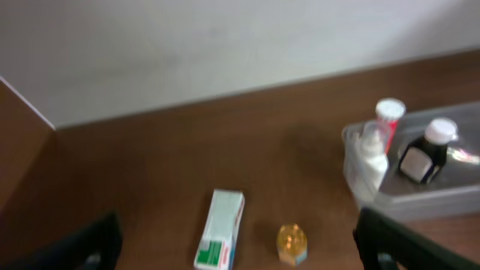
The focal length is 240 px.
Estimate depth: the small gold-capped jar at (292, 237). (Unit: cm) It's roughly 32.7 cm from the lens.
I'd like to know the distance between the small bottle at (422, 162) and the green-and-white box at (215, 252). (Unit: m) I'd say 0.336 m.
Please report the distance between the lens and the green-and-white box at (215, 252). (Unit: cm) That's 35.4 cm.
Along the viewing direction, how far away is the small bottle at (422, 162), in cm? Close to 36.3 cm.
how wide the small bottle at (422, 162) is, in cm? roughly 5.1 cm
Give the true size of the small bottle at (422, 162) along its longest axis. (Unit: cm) 10.8 cm end to end.
